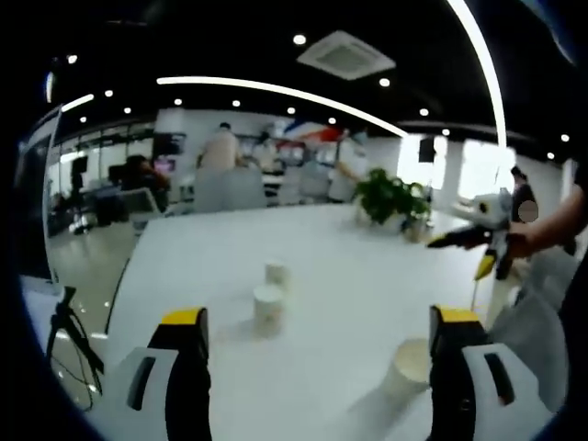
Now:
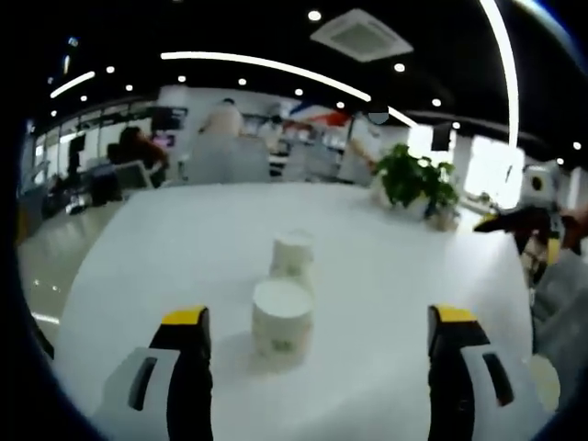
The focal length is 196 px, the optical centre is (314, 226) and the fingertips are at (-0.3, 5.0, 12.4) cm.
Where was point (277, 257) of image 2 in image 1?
[268, 276]
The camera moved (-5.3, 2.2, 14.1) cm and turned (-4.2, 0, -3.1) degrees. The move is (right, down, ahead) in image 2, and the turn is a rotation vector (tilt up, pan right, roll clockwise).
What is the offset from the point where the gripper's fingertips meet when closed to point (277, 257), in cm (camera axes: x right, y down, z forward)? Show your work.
Match in image 1: (268, 276)
Lens distortion: too large to triangulate
Estimated depth ≈ 25.1 cm
Right of the camera = (x - centre x) × depth / focal length = (277 - 314) × 25.1 / 196 = -4.7 cm
Down from the camera = (y - centre y) × depth / focal length = (257 - 226) × 25.1 / 196 = 4.0 cm
Offset = (right, down, depth) - fingertips = (-4.7, 4.0, 25.1) - (-0.3, 5.0, 12.4) = (-4.4, -1.0, 12.7) cm
If I closed now, would that point be between the fingertips? no
